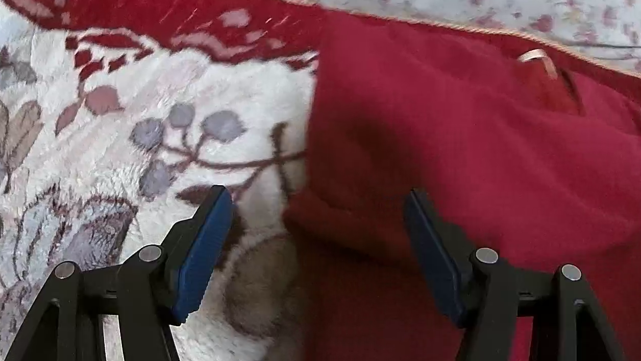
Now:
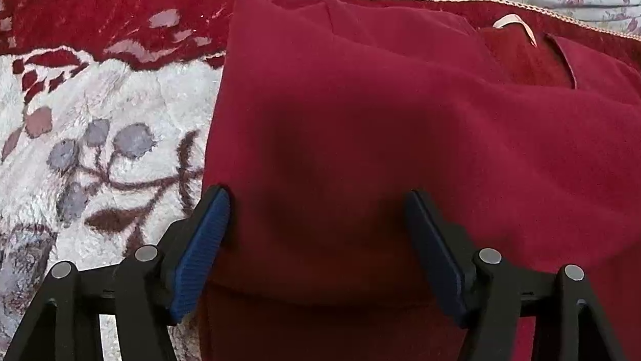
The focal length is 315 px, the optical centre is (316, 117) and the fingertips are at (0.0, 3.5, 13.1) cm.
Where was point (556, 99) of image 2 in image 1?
[569, 124]
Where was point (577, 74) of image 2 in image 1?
[587, 105]
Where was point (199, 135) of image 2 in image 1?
[288, 126]
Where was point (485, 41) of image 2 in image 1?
[514, 71]
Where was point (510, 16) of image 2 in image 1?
[535, 50]
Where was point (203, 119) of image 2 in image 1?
[291, 113]
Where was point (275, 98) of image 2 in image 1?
[369, 102]
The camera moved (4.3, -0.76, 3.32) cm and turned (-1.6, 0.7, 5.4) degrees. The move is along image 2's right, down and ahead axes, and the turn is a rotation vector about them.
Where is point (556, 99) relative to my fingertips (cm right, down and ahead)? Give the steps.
Same point in image 1: (569, 124)
Lens distortion: too large to triangulate
Depth by eye: about 13.9 cm
Right of the camera: about 13.5 cm
Down from the camera: about -1.0 cm
Offset = (right, down, depth) - fingertips = (13.5, -1.0, 13.9) - (0.0, 3.5, 13.1) = (13.5, -4.5, 0.8) cm
Between the fingers? no
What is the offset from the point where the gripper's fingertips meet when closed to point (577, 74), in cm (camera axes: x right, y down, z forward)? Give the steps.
Same point in image 1: (587, 105)
Lens distortion: too large to triangulate
Depth by eye: about 18.8 cm
Right of the camera: about 21.1 cm
Down from the camera: about -3.5 cm
Offset = (right, down, depth) - fingertips = (21.1, -3.5, 18.8) - (0.0, 3.5, 13.1) = (21.1, -7.0, 5.7) cm
Between the fingers? no
